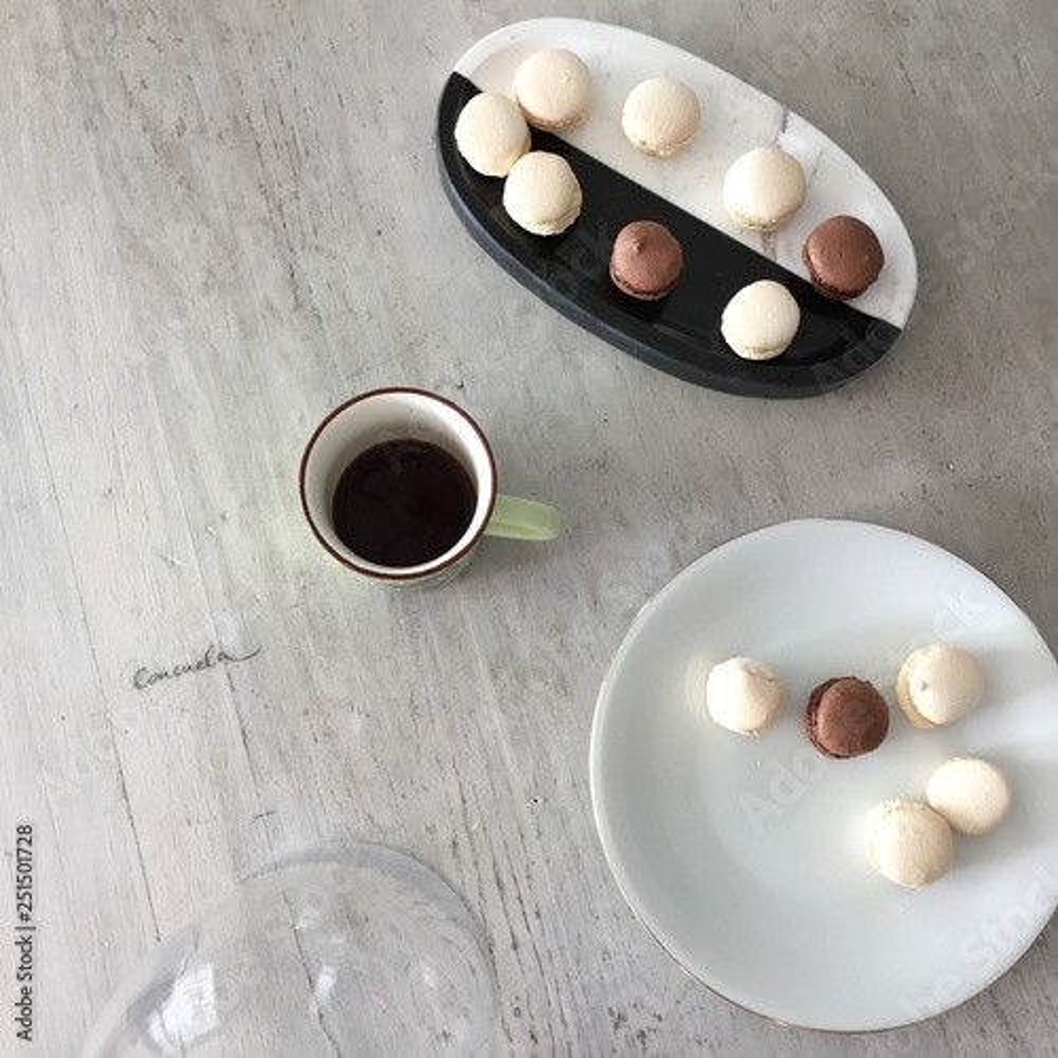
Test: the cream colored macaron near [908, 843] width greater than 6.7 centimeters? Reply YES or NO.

NO.

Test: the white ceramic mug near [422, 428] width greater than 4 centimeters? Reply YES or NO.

YES.

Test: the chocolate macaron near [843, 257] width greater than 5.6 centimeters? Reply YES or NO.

NO.

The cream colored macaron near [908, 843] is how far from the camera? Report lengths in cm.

Approx. 81.5 centimeters.

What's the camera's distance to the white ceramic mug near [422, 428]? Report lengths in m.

Approx. 0.827 meters.

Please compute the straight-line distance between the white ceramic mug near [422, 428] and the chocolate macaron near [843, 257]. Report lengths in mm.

Approx. 221 millimeters.

